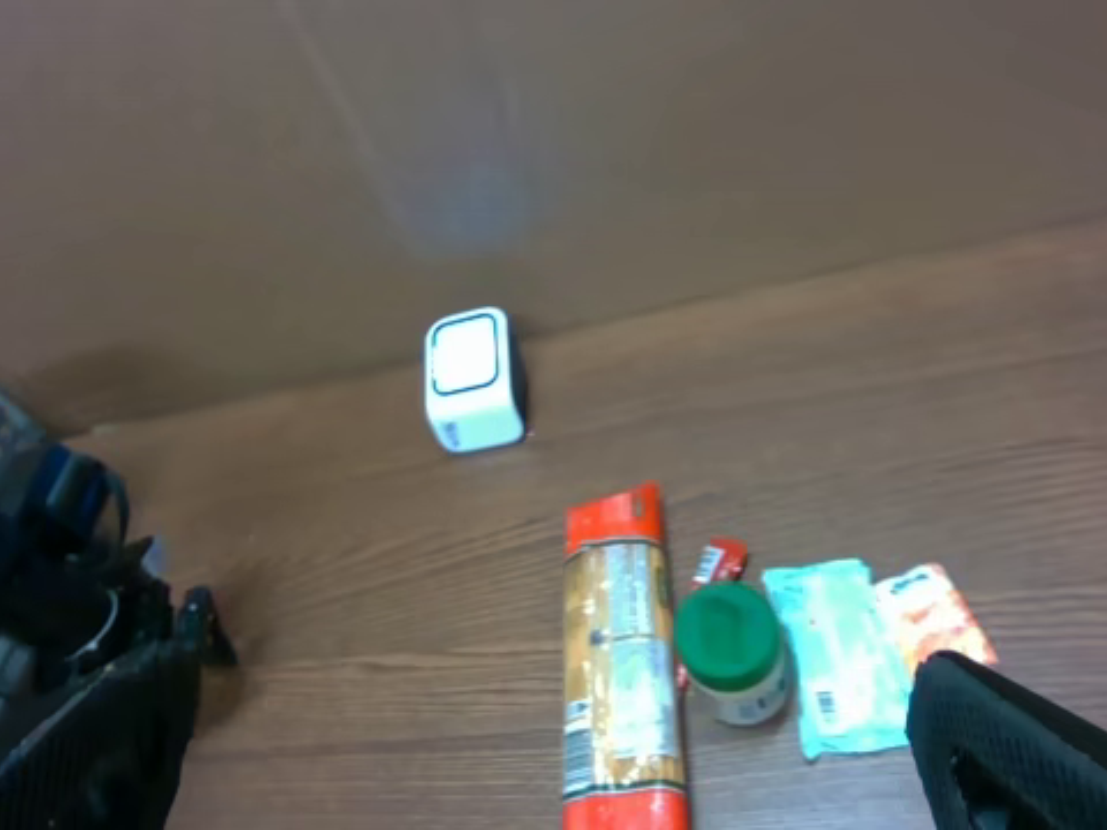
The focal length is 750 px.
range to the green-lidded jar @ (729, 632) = 466 mm
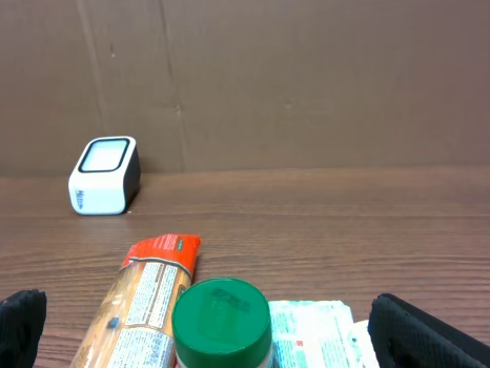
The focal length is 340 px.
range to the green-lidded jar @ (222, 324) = 213 mm
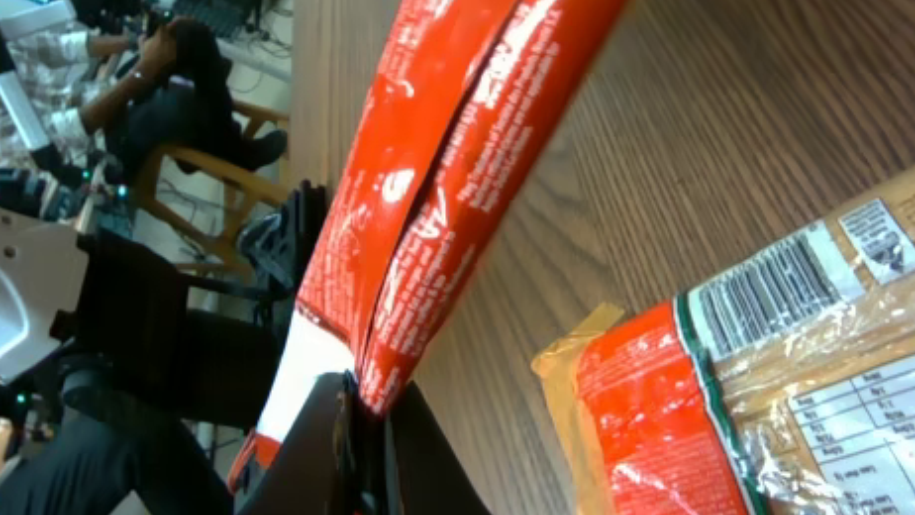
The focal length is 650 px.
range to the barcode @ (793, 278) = 173 mm
